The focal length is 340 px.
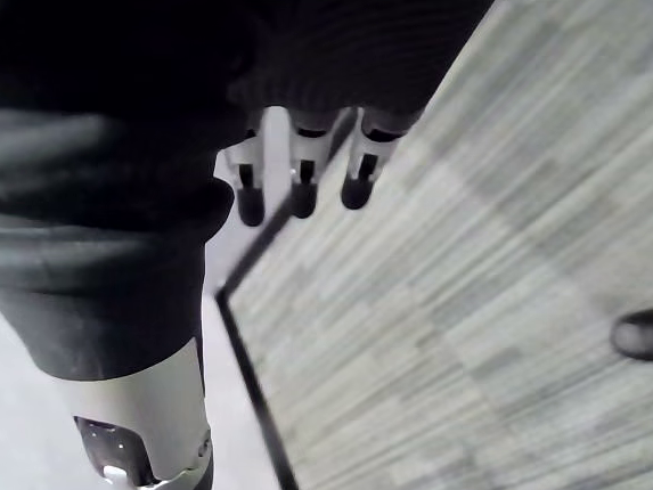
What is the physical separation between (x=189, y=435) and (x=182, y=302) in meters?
0.03

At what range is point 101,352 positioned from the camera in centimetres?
5.2

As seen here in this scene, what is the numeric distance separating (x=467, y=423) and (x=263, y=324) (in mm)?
614

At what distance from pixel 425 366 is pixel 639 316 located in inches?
11.79

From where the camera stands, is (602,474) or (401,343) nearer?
(602,474)

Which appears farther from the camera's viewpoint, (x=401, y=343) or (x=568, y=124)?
(x=401, y=343)

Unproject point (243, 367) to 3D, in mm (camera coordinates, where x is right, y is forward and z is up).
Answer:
(-242, 970, -357)

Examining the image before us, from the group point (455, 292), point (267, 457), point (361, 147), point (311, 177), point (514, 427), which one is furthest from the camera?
point (267, 457)

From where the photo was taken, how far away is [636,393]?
0.41 m

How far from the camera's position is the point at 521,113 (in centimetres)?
57.5

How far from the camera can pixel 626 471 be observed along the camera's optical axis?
404 millimetres

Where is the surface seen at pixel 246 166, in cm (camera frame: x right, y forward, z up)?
(-2.9, 12.7, 2.9)

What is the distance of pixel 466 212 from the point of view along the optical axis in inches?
23.81

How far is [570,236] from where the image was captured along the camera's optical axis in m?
0.49

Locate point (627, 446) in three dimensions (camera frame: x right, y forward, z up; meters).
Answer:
(0.362, 0.409, -0.242)

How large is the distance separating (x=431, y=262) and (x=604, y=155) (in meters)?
0.28

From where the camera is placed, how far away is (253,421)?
2.848 feet

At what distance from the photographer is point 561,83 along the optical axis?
545mm

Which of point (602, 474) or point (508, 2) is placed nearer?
point (602, 474)

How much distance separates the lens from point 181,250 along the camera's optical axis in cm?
5.5

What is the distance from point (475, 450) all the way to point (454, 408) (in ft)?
0.21

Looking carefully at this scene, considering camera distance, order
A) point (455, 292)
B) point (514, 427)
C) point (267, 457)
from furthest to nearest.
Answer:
point (267, 457) > point (455, 292) > point (514, 427)

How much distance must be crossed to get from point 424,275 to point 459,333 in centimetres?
11.9
